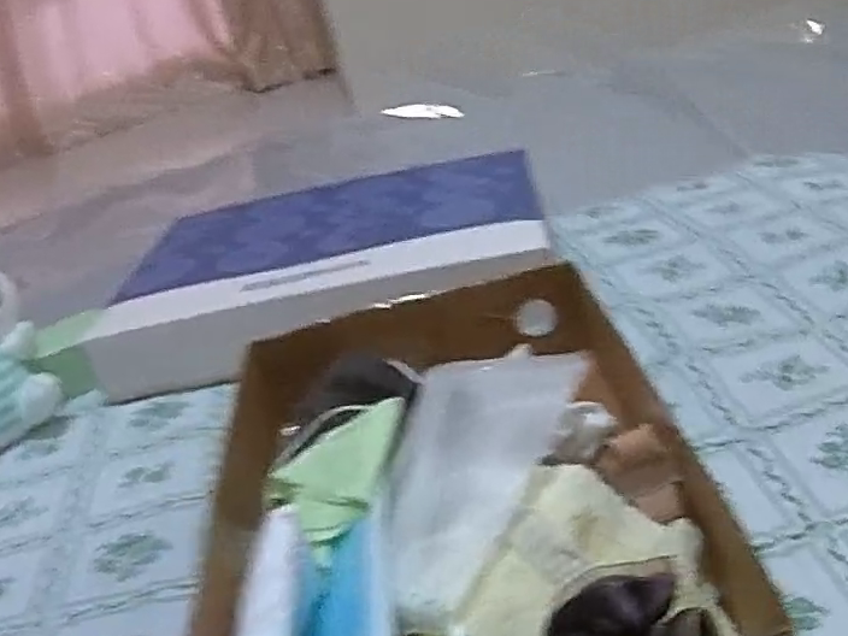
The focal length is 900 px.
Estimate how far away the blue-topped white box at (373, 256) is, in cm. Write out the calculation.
True size ≈ 35.4 cm
Endpoints: (94, 326), (542, 214)
Apparent size = √((542 − 94)² + (326 − 214)²) = 462 px
Distance = focal length × true size ÷ apparent size = 900 × 35.4 ÷ 462 = 69.0 cm
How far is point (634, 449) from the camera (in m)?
0.39
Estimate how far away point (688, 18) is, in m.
1.34
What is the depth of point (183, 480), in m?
0.57
